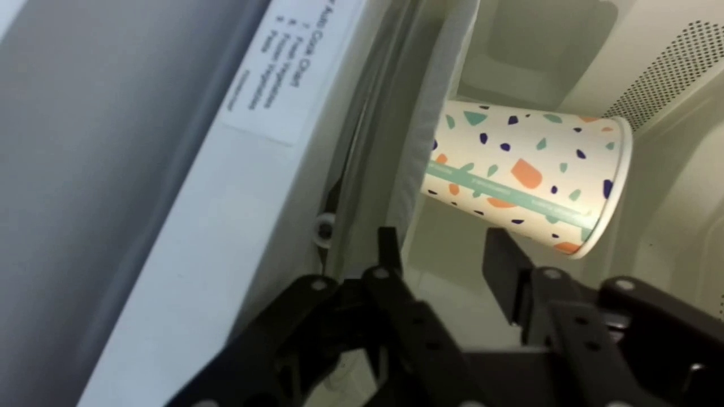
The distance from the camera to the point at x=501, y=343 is 40 centimeters.
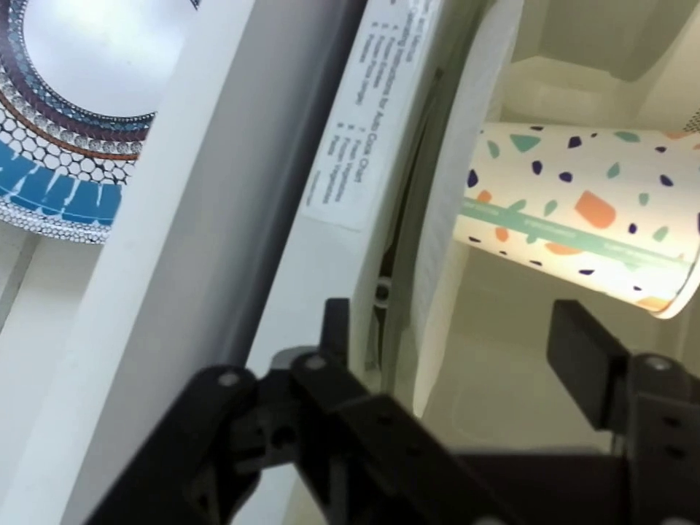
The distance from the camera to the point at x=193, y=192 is 16 centimeters.
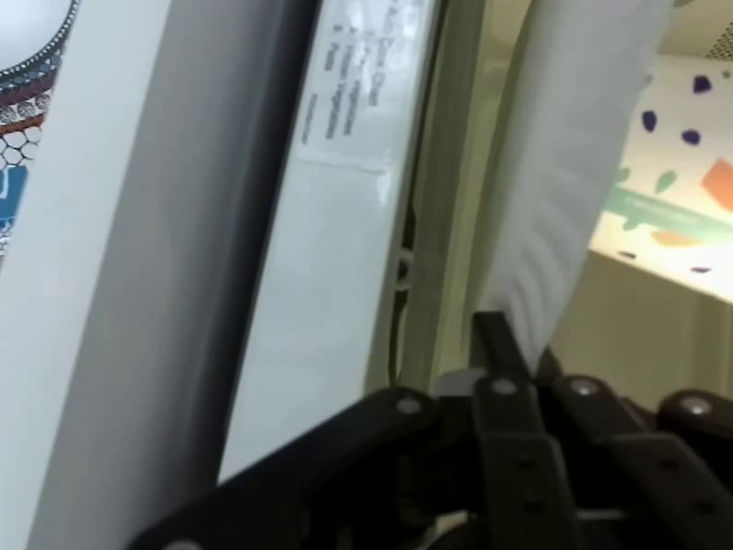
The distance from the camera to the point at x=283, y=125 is 22 centimeters.
